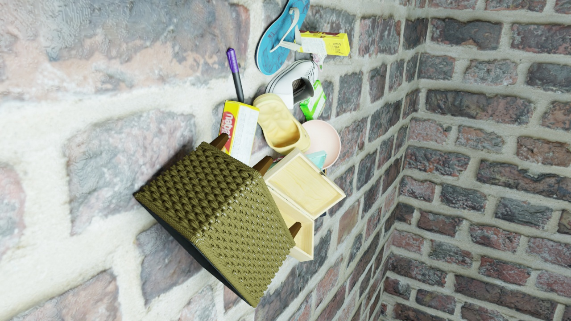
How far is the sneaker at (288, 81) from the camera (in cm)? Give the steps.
Opposite edges: (265, 93), (313, 61)
Real span across the line of sight: about 15.7 cm
Span in the image = sqrt((313 - 265)^2 + (93 - 61)^2) = 58 px
Focal length: about 410 px
Depth = focal length * real span / span in the image = 410 * 15.7 / 58 = 111.0 cm
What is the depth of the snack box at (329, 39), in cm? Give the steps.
Opposite edges: (301, 41), (349, 44)
Real span across the line of sight: about 12.9 cm
Span in the image = sqrt((349 - 301)^2 + (44 - 41)^2) = 48 px
Depth = focal length * real span / span in the image = 410 * 12.9 / 48 = 110.2 cm
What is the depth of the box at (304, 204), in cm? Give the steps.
Opposite edges: (295, 148), (305, 261)
Real span across the line of sight: about 30.7 cm
Span in the image = sqrt((305 - 295)^2 + (261 - 148)^2) = 113 px
Depth = focal length * real span / span in the image = 410 * 30.7 / 113 = 111.4 cm
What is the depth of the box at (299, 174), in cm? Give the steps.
Opposite edges: (280, 160), (326, 202)
Real span across the line of sight: about 17.6 cm
Span in the image = sqrt((326 - 280)^2 + (202 - 160)^2) = 62 px
Depth = focal length * real span / span in the image = 410 * 17.6 / 62 = 116.4 cm
